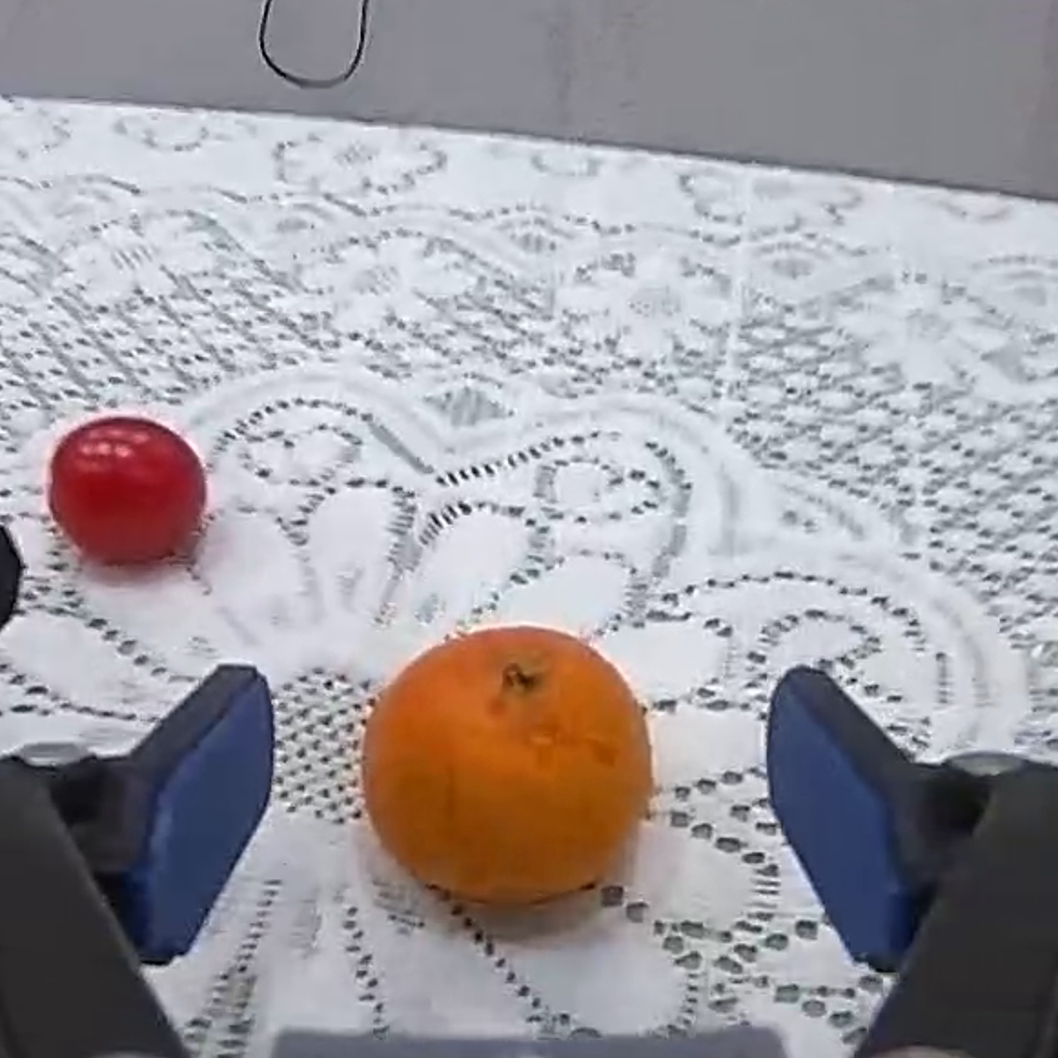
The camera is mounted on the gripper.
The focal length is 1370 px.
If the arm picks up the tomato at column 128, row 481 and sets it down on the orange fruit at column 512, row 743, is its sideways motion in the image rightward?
yes

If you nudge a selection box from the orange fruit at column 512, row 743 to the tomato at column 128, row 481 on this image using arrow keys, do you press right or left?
left

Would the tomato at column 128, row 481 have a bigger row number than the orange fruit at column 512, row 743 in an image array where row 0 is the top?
no

